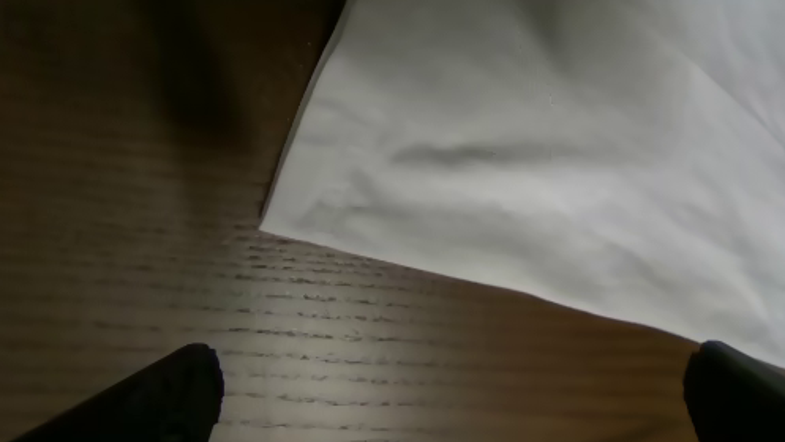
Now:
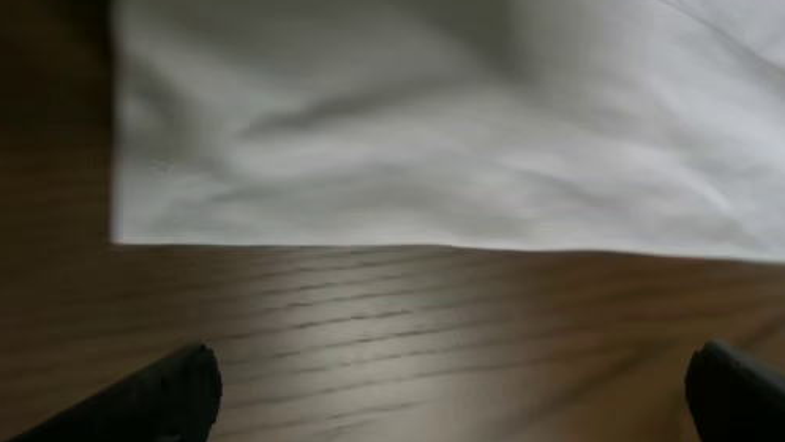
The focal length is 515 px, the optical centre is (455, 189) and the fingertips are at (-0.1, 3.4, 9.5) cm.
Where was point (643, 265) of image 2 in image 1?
[680, 349]
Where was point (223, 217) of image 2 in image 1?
[354, 227]
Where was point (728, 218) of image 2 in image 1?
[762, 323]
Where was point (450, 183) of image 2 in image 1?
[552, 241]
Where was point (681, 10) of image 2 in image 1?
[776, 138]
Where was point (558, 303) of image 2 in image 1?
[595, 367]
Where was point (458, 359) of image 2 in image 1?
[492, 398]
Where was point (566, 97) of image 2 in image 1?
[664, 188]
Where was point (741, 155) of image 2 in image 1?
out of view
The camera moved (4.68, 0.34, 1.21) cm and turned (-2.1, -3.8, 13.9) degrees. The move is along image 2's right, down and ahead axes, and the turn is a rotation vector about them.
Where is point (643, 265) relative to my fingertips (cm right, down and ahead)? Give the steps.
Match in image 1: (680, 349)
Lens distortion: small
Without the rotation = (680, 349) rotated by (2.1, 3.8, -13.9) degrees = (750, 270)
Shift in x = 750 - 643 = 107 px
Pixels from centre = 750 - 455 = 295 px
Depth = (focal length * move right - pixels from centre * move ahead) / shift = (515 * 4.68 - 295 * 1.21) / 107 = (2410.2 - 356.95) / 107 = 2053.25 / 107 = 19.2 cm
Right of the camera = (x - centre x) * depth / focal length = (643 - 455) * 19.2 / 515 = 7.0 cm
Down from the camera = (y - centre y) * depth / focal length = (265 - 189) * 19.2 / 515 = 2.8 cm
From the fingertips = (right, down, depth) - fingertips = (7.0, 2.8, 19.2) - (-0.1, 3.4, 9.5) = (7.1, -0.6, 9.7) cm
If I closed now, would that point be between the fingertips? no
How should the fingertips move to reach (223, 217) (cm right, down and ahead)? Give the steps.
Match in image 1: (354, 227)
Lens distortion: small
Without the rotation = (354, 227) rotated by (2.1, 3.8, -13.9) degrees = (399, 227)
Shift in x = 399 - 223 = 176 px
Pixels from centre = 399 - 455 = -56 px
Depth = (focal length * move right - pixels from centre * move ahead) / shift = (515 * 4.68 - (-56) * 1.21) / 176 = (2410.2 - (-67.76)) / 176 = 2477.96 / 176 = 14.1 cm
Right of the camera = (x - centre x) * depth / focal length = (223 - 455) * 14.1 / 515 = -6.4 cm
Down from the camera = (y - centre y) * depth / focal length = (217 - 189) * 14.1 / 515 = 0.8 cm
From the fingertips = (right, down, depth) - fingertips = (-6.4, 0.8, 14.1) - (-0.1, 3.4, 9.5) = (-6.3, -2.6, 4.6) cm
If I closed now, would that point be between the fingertips? no
